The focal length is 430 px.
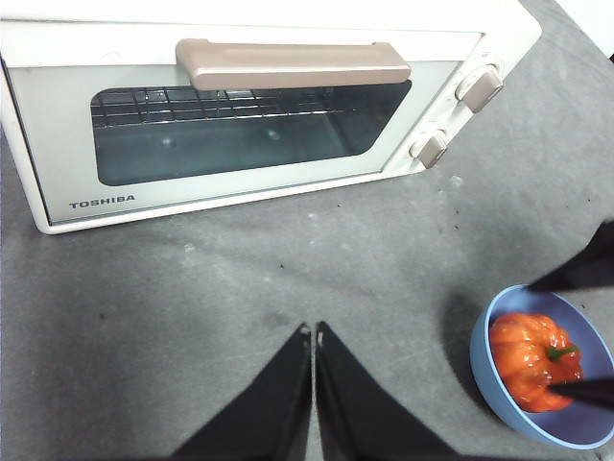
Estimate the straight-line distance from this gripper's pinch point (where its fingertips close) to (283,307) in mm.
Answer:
248

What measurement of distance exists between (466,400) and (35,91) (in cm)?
38.4

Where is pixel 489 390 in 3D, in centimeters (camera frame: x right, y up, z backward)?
(14.1, -12.8, -35.3)

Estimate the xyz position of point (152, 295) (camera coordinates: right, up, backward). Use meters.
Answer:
(-0.124, -0.049, -0.335)

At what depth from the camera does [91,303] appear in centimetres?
31.7

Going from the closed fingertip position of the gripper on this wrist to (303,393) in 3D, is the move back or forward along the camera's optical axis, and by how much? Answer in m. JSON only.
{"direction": "back", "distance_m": 0.022}

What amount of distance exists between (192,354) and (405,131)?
0.262m

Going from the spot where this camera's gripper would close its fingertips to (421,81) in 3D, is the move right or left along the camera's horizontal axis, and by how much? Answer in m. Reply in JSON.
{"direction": "right", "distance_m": 0.081}

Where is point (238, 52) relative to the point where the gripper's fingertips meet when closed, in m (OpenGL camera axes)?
(-0.040, 0.121, -0.099)

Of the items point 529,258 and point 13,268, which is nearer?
point 13,268

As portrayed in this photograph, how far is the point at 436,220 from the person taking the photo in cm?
48.5

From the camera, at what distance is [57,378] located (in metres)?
0.286

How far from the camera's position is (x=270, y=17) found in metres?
0.226

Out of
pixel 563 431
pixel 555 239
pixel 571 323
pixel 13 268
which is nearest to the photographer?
pixel 13 268

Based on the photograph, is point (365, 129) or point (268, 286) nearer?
point (268, 286)

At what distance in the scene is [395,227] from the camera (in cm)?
45.9

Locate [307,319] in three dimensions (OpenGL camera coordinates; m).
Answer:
(-0.006, -0.075, -0.368)

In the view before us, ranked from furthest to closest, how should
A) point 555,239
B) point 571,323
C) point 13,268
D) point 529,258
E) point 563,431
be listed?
point 555,239 → point 529,258 → point 571,323 → point 563,431 → point 13,268

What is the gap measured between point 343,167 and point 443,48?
0.472 feet

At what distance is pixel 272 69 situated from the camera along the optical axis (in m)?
0.224

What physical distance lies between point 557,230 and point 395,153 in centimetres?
26.8

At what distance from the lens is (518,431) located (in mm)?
384

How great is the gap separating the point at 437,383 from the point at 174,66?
32.2 centimetres

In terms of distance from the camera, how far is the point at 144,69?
8.78 inches

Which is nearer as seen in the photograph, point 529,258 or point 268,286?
point 268,286

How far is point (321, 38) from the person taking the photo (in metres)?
0.249

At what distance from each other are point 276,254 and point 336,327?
82 millimetres
